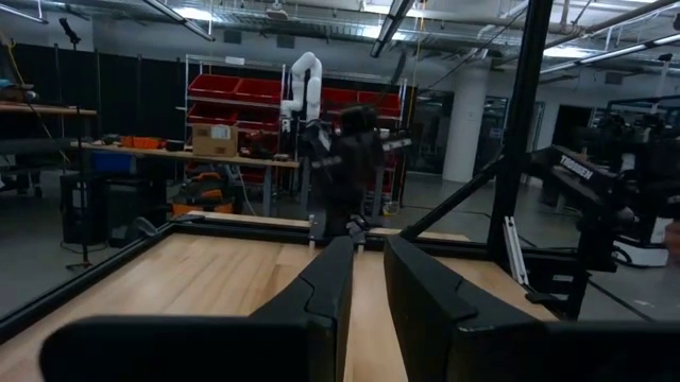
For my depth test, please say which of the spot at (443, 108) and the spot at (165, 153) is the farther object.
The spot at (443, 108)
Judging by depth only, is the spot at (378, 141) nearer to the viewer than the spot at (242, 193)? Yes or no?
Yes
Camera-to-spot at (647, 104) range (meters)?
4.71 m
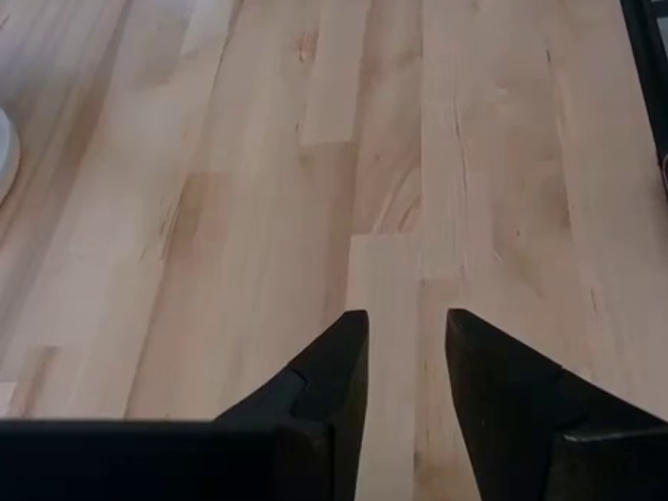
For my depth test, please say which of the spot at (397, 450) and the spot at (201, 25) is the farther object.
The spot at (201, 25)
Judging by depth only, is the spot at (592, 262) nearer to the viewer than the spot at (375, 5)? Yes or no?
Yes
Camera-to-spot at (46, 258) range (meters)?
0.39 m
